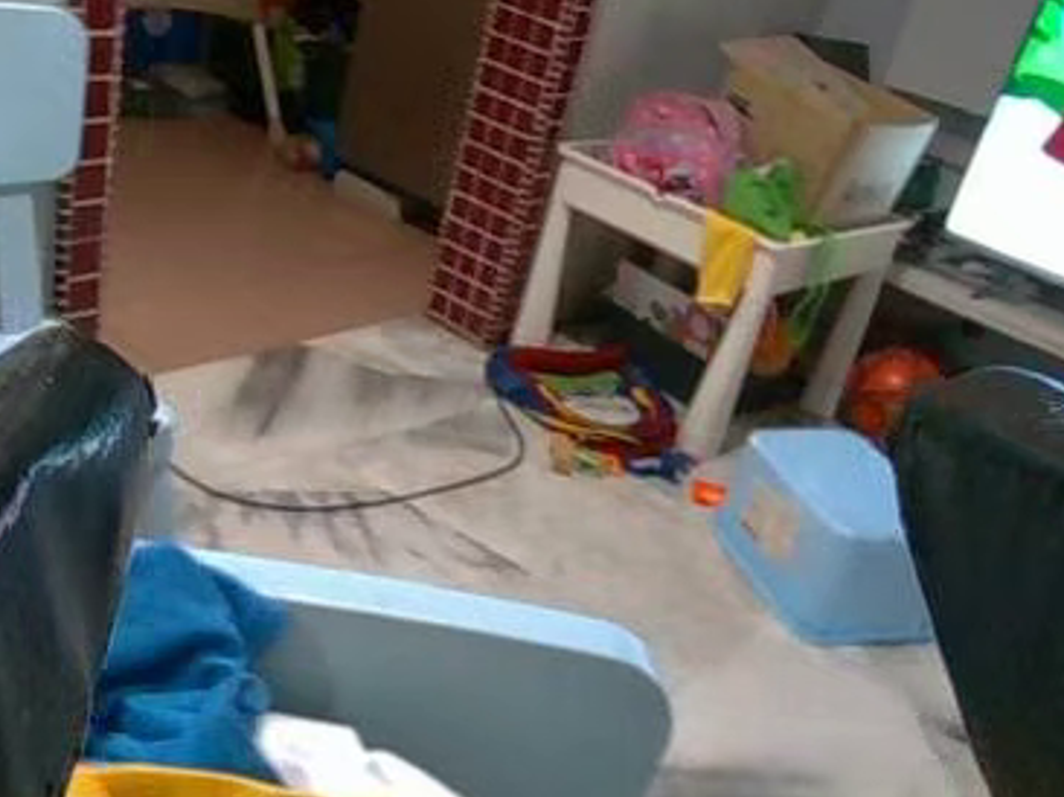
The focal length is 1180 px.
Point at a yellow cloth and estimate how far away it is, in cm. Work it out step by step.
Position in the image: (728, 257)
Opposite edges: (720, 311), (732, 218)
Apparent size = sqrt((732 - 720)^2 + (311 - 218)^2) = 94 px
True size: about 14.4 cm
Depth = focal length * true size / apparent size = 1180 * 14.4 / 94 = 180.8 cm
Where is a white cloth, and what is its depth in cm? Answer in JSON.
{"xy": [321, 760], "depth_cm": 38.2}
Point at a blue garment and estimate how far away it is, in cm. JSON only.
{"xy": [184, 696], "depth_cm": 38.6}
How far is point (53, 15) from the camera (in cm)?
121.5
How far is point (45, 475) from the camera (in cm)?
7.4
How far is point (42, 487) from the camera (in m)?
0.074
